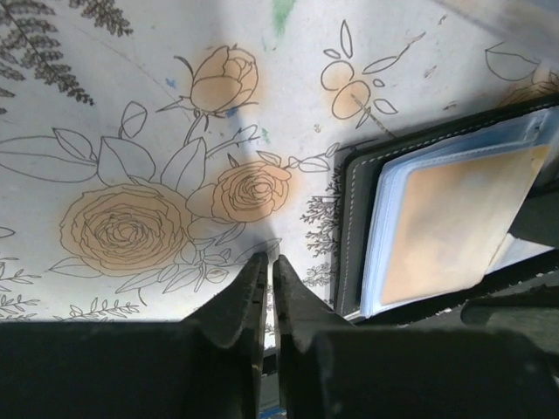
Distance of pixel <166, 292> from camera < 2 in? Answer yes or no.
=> no
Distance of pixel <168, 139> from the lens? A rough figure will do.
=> approx. 4 in
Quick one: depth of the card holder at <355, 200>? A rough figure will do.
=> approx. 5 in
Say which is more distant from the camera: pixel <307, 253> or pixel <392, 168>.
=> pixel <307, 253>
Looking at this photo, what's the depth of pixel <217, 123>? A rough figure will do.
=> approx. 4 in
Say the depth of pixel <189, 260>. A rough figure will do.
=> approx. 5 in
